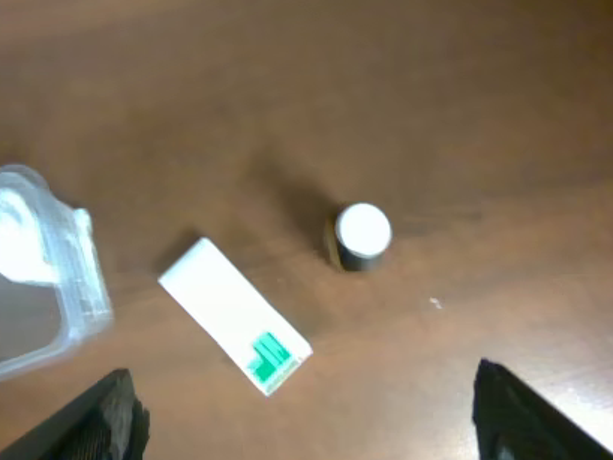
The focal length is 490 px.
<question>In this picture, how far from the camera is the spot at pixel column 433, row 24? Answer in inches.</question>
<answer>~17.9 in.</answer>
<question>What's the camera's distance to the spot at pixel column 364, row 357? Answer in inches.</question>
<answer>~16.2 in.</answer>
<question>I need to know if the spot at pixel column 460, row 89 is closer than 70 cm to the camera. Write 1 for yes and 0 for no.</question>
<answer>1</answer>
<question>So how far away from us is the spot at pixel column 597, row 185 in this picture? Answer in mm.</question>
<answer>~438 mm.</answer>
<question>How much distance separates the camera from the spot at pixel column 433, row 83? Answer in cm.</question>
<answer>~44.5 cm.</answer>
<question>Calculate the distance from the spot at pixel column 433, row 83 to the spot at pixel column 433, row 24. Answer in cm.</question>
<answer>~5.9 cm.</answer>
